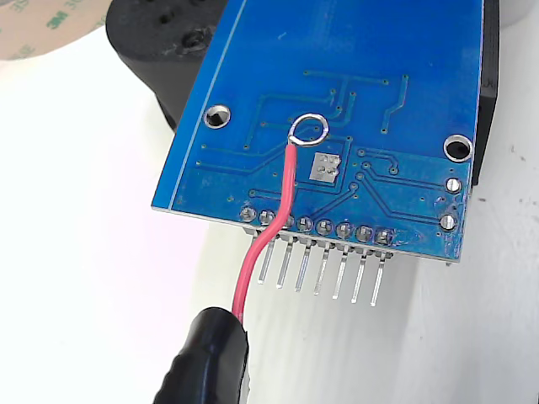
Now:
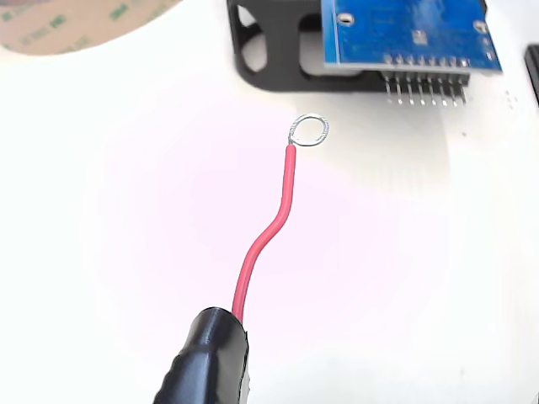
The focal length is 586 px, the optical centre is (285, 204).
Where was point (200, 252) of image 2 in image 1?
[71, 372]
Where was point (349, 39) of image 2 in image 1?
[204, 161]
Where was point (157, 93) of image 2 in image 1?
[77, 136]
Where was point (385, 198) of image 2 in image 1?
[295, 361]
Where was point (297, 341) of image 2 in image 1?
out of view
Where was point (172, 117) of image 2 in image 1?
[82, 177]
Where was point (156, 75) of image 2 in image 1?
[83, 109]
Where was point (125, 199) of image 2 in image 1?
[18, 279]
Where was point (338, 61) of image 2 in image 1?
[172, 208]
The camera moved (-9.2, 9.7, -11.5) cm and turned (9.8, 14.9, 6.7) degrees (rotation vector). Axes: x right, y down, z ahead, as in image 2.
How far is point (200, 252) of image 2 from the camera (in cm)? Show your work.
Same point in image 1: (71, 372)
Lens distortion: too large to triangulate
Depth by eye ≈ 29.4 cm
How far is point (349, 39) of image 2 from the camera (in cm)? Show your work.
Same point in image 1: (204, 161)
Lens distortion: too large to triangulate
Depth by eye ≈ 26.2 cm
